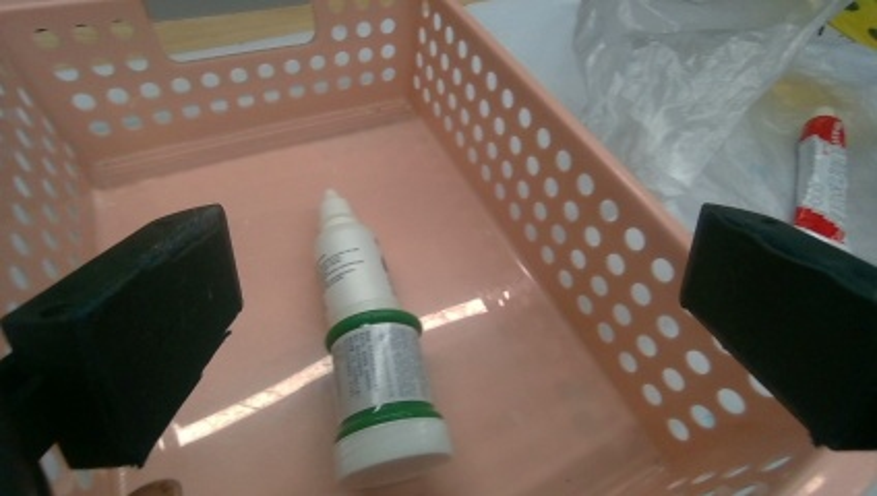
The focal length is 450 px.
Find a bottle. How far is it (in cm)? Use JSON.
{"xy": [369, 362], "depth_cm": 15.9}
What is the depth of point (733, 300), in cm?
7.2
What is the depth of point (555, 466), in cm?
18.0
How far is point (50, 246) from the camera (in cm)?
18.0
